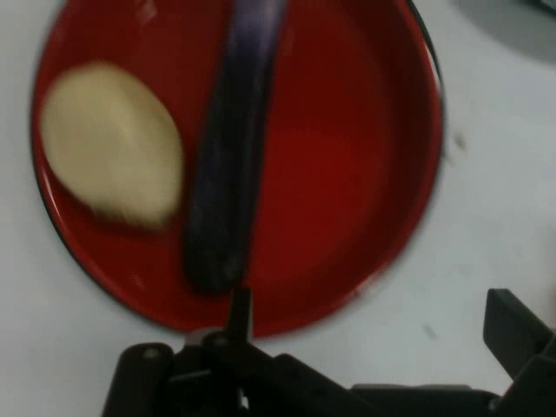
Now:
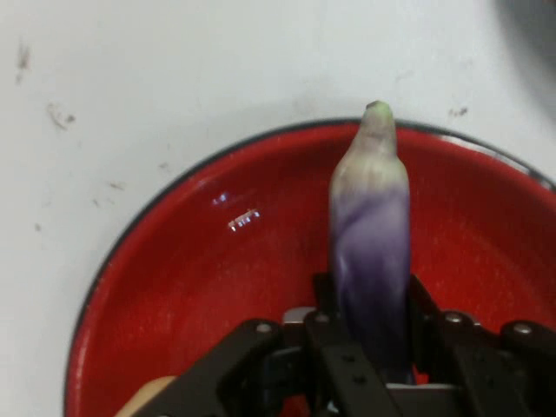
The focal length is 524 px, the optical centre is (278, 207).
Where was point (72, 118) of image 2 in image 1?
out of view
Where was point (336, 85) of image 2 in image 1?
out of view
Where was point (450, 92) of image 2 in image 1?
out of view
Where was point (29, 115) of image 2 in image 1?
out of view
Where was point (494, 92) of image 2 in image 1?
out of view
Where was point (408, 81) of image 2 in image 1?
out of view
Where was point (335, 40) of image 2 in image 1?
out of view
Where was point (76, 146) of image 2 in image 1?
out of view
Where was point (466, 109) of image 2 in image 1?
out of view
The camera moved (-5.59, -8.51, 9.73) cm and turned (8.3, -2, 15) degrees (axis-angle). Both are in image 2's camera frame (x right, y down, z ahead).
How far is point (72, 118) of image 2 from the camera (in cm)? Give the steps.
Match in image 1: out of view, so can't triangulate
Depth ≈ 27.2 cm
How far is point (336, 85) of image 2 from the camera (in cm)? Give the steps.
Match in image 1: out of view, so can't triangulate
Depth ≈ 25.0 cm
